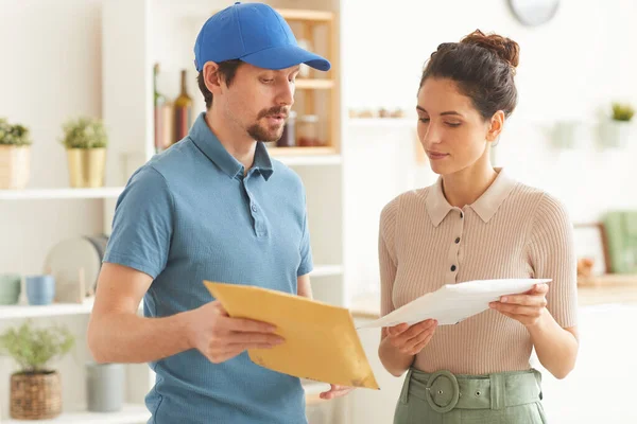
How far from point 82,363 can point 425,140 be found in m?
2.98

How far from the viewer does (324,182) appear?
6.09 m

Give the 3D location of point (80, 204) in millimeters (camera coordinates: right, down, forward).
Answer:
(-942, -31, 5730)

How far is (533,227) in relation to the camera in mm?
3108

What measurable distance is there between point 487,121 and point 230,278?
80 cm

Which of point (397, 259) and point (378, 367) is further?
point (378, 367)

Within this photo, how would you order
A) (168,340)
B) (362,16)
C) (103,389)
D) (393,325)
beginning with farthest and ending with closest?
(362,16) > (103,389) > (393,325) > (168,340)

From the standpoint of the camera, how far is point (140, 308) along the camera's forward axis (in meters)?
5.42

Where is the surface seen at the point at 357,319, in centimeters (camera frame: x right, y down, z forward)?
(16, 44, 596)

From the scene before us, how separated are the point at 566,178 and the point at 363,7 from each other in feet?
5.33

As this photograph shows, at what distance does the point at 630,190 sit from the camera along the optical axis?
788 cm

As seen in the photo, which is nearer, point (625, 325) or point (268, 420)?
point (268, 420)

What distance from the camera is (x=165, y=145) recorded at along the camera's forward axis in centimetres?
558

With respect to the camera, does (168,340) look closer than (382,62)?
Yes

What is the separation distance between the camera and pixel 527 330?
3.11 m

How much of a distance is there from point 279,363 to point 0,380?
3.24 m

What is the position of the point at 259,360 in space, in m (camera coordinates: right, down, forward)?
(-0.10, 0.26, 2.54)

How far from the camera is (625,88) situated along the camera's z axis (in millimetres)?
7846

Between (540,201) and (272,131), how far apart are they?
0.65 m

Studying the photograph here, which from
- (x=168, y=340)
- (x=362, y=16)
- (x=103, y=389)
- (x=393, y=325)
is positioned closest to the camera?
(x=168, y=340)

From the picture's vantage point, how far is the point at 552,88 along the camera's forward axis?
7445 mm

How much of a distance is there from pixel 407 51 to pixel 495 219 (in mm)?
3654

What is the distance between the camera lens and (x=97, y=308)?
2576mm
